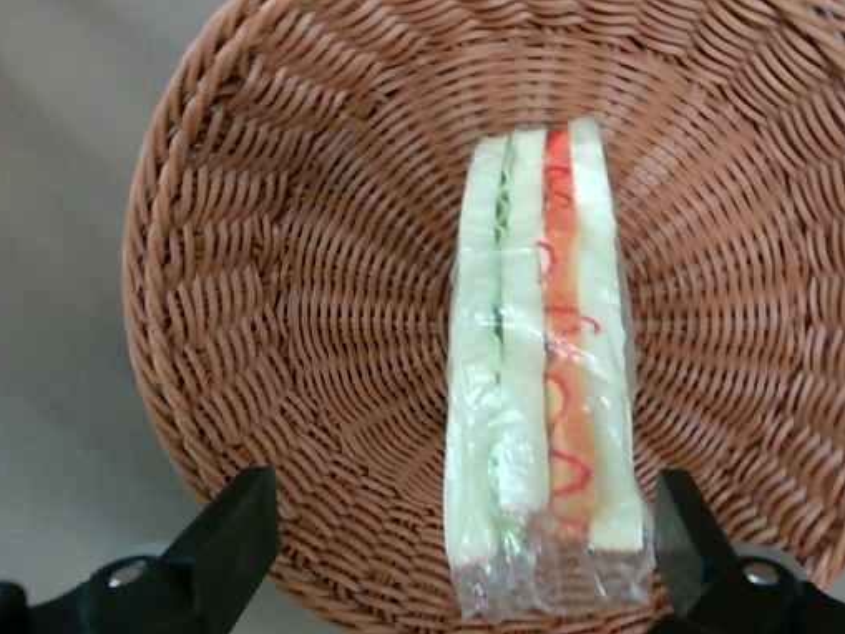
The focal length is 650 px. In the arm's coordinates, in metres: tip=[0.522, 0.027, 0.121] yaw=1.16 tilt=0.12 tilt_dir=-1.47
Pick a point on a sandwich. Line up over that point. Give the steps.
Sandwich: at (540, 365)
Going straight down, the gripper lands at: (471, 478)
Offset right in the image ≈ 0.016 m
Offset up in the image ≈ 0.023 m
Image right, in the arm's axes = (cos(yaw), sin(yaw)) = (cos(1.16), sin(1.16)) = (0.399, 0.917)
Image up, in the arm's axes = (-sin(yaw), cos(yaw)) = (-0.917, 0.399)
Move = offset right * image right + offset up * image up = 0.016 * (0.399, 0.917) + 0.023 * (-0.917, 0.399) = (-0.015, 0.024) m
Goal = tip + move = (0.522, 0.027) + (-0.015, 0.024) = (0.507, 0.051) m
Distance to move = sqrt((-0.015)^2 + 0.024^2) = 0.028 m
Lined up before moving (within 0.02 m)? 0.028 >= 0.02, so no
